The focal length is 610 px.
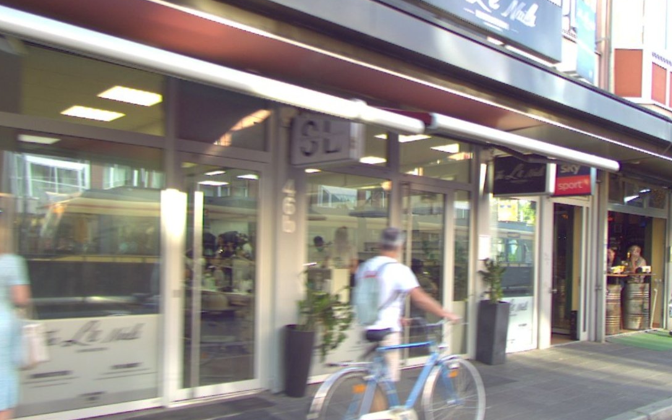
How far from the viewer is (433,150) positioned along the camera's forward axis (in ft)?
33.9

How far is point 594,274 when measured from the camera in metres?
10.5

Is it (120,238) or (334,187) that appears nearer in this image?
(120,238)

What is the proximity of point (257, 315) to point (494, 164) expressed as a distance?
13.6 ft

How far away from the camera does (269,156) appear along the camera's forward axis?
6115mm

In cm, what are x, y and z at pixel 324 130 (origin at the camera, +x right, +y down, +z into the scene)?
(-11, -71, 579)

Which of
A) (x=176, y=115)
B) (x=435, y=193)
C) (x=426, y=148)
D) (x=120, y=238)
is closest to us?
(x=120, y=238)

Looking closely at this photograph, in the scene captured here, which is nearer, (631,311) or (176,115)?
(176,115)

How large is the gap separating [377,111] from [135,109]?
2772 mm

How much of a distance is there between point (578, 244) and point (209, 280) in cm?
633

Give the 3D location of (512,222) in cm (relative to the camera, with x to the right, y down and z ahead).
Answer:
(256, 19, 900)

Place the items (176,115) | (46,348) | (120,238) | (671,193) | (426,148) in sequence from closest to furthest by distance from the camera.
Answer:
(46,348)
(120,238)
(176,115)
(426,148)
(671,193)

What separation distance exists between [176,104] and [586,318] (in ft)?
25.9

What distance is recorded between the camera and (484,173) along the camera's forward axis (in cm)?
839

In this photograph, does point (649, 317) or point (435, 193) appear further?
point (649, 317)

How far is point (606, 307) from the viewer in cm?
1043

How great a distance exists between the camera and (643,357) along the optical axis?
8709 mm

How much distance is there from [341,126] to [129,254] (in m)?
2.16

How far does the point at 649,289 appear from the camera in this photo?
40.0ft

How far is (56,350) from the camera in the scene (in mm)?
4685

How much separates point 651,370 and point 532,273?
2.14 m

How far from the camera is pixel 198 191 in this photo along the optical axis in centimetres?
546

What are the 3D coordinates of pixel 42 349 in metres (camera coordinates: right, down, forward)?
(-1.94, 0.89, 3.96)
